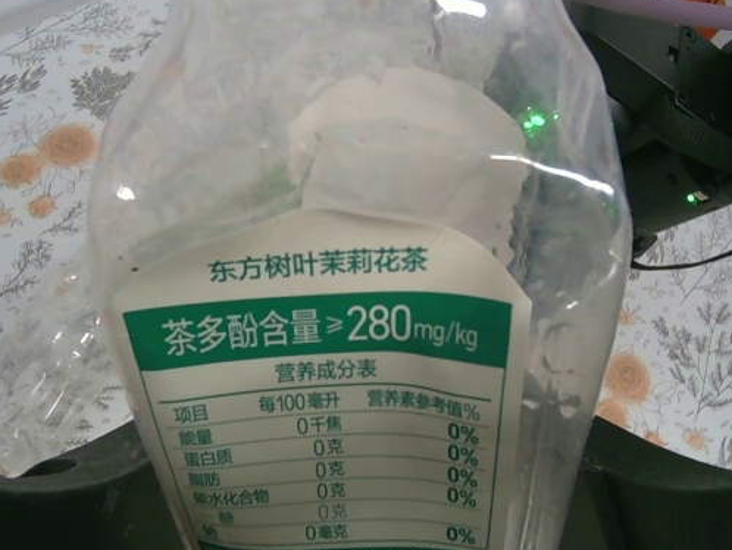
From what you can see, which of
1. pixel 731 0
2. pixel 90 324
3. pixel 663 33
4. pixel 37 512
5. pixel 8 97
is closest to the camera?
pixel 37 512

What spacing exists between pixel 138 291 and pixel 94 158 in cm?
45.4

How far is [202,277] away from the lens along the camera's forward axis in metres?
0.061

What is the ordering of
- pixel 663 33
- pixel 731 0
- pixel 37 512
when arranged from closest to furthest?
pixel 37 512, pixel 663 33, pixel 731 0

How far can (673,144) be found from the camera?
0.782ft

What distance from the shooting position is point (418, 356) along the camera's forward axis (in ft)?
0.203

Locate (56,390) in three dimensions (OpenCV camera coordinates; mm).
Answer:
(-208, 78, 384)

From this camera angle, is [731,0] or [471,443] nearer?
[471,443]

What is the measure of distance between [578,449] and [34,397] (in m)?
0.394

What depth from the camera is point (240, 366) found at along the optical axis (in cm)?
6.3

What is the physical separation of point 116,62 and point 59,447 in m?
0.326

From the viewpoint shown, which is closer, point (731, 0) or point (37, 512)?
point (37, 512)

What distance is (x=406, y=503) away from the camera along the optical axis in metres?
0.068

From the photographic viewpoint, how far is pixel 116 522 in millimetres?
65

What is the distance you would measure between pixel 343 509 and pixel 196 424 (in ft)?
0.066

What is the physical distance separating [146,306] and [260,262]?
0.044ft

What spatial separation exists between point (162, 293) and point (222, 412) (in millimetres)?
15

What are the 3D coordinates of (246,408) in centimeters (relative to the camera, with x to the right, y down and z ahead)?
(-1.3, 1.5, 6.4)

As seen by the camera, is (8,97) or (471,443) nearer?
(471,443)

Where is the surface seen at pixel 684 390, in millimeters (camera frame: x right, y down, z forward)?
(260, 94, 464)

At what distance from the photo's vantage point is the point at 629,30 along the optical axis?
22.0 centimetres

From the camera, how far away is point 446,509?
0.068 meters

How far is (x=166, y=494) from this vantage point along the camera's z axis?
7.3cm
